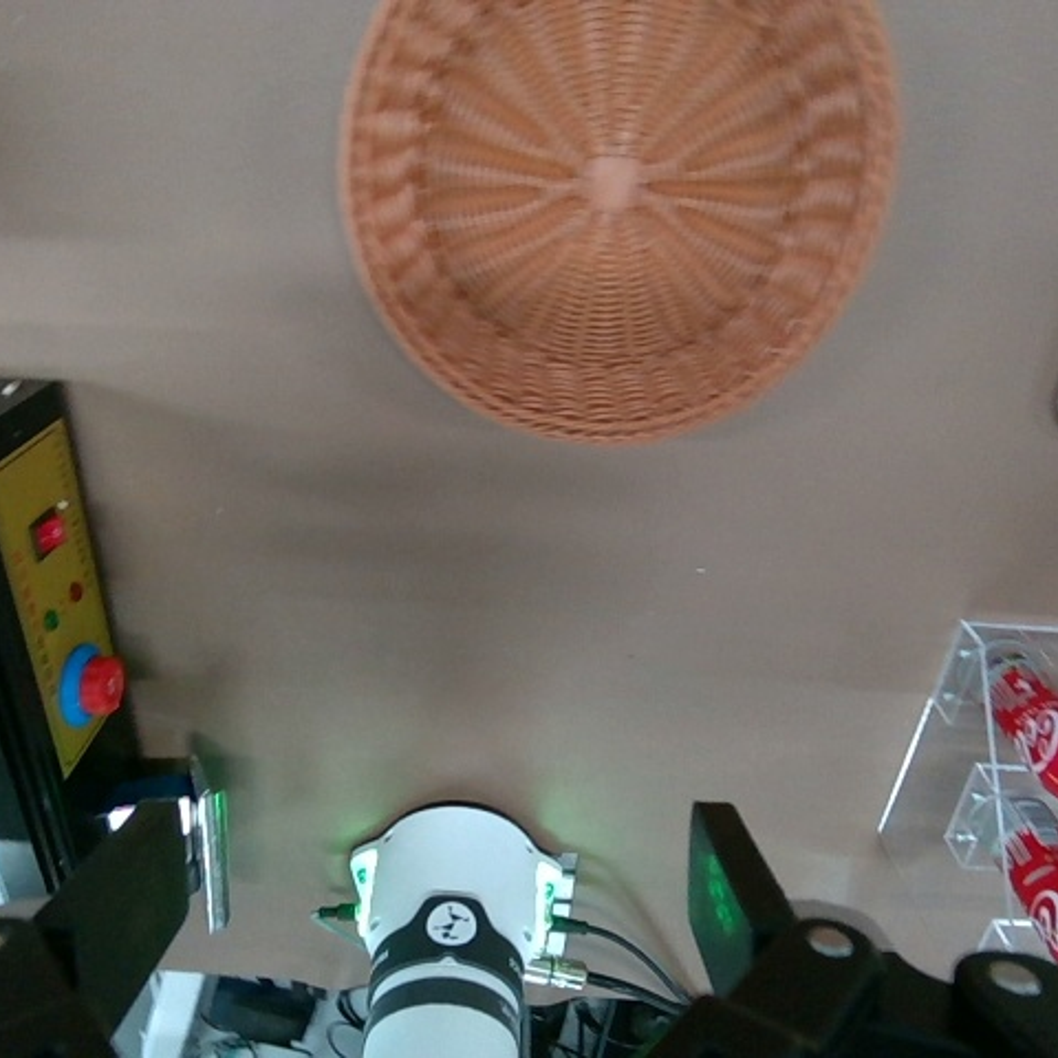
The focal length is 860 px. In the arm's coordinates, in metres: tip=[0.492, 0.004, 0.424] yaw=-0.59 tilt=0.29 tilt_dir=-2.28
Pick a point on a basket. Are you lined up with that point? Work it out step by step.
Basket: at (618, 199)
Spot straight below the gripper: (507, 333)
Offset right in the image ≈ 0.066 m
Offset up in the image ≈ 0.078 m
Image right, in the arm's axes = (cos(yaw), sin(yaw)) = (cos(-0.59), sin(-0.59)) = (0.831, -0.556)
Image up, in the arm's axes = (-sin(yaw), cos(yaw)) = (0.556, 0.831)
Move = offset right * image right + offset up * image up = 0.066 * (0.831, -0.556) + 0.078 * (0.556, 0.831) = (0.098, 0.028) m
New position = tip + move = (0.492, 0.004) + (0.098, 0.028) = (0.590, 0.032) m
Length of the move = sqrt(0.098^2 + 0.028^2) = 0.102 m
Lined up (within 0.02 m)? 0.102 >= 0.02, so no
